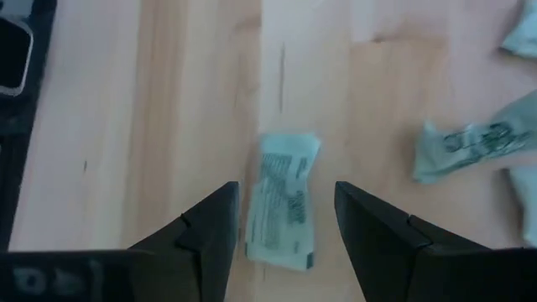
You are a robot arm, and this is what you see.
Range to the pale green packet @ (x=280, y=240)? Reply in plain English.
Answer: From the lens, the pale green packet @ (x=280, y=240) is about 11.6 cm away.
Side offset from my fingertips to the pale green packet @ (x=280, y=240)? Reply in plain English.
Answer: The left-right offset of the pale green packet @ (x=280, y=240) with respect to the end effector is 0.5 cm left.
In the gripper's frame, where vertically is the pale green packet @ (x=280, y=240) compared with the gripper's line of pointing? Reply in plain English.
Answer: Seen from the wrist camera, the pale green packet @ (x=280, y=240) sits off the gripper axis vertically, at 2.1 cm down.
